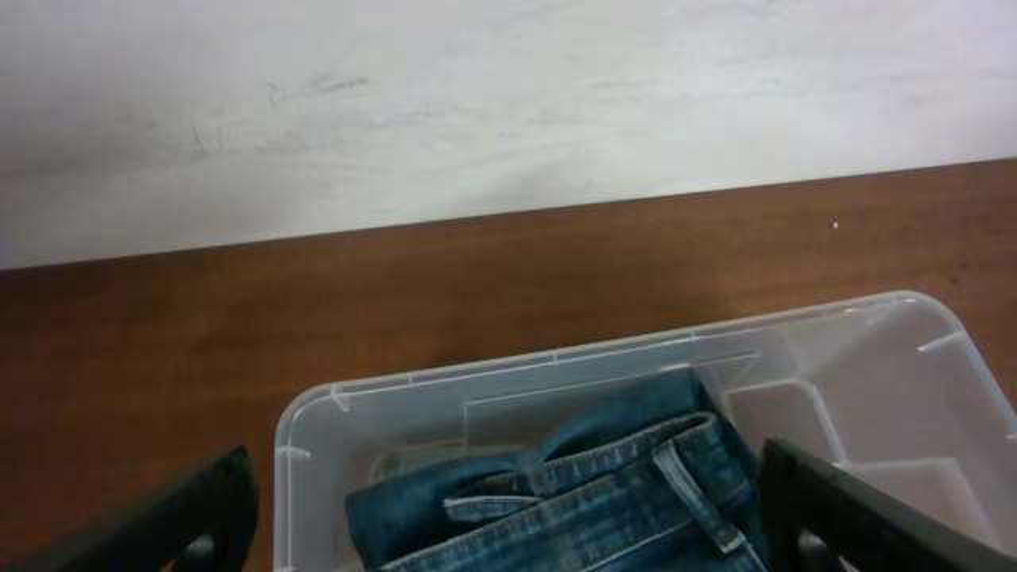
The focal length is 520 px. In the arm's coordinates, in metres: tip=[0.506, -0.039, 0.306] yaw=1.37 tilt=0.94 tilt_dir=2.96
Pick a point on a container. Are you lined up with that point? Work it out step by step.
Container: pixel (855, 378)
Spot straight below the gripper: (513, 525)
Gap right in the picture ≈ 0.243 m
Gap up in the picture ≈ 0.098 m
Picture right, in the arm's axes = (cos(yaw), sin(yaw)) = (cos(1.37), sin(1.37)) = (0.199, 0.980)
Picture up, in the arm's axes = (-sin(yaw), cos(yaw)) = (-0.980, 0.199)
Move = gap right × picture right + gap up × picture up = 0.243 × (0.199, 0.980) + 0.098 × (-0.980, 0.199) = (-0.048, 0.258) m
Target = tip + move = (0.506, -0.039) + (-0.048, 0.258) = (0.458, 0.219) m
Length of the move = √((-0.048)² + 0.258²) = 0.262 m
Lined up (within 0.02 m)? 0.262 ≥ 0.02, so no
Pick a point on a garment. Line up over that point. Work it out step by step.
Garment: pixel (630, 494)
Spot straight below the gripper: (513, 525)
Gap right in the picture ≈ 0.063 m
Gap up in the picture ≈ 0.015 m
Picture right, in the arm's axes = (cos(yaw), sin(yaw)) = (cos(1.37), sin(1.37)) = (0.199, 0.980)
Picture up, in the arm's axes = (-sin(yaw), cos(yaw)) = (-0.980, 0.199)
Move = gap right × picture right + gap up × picture up = 0.063 × (0.199, 0.980) + 0.015 × (-0.980, 0.199) = (-0.002, 0.065) m
Target = tip + move = (0.506, -0.039) + (-0.002, 0.065) = (0.504, 0.026) m
Length of the move = √((-0.002)² + 0.065²) = 0.065 m
Lined up before moving (within 0.02 m)? 0.065 ≥ 0.02, so no
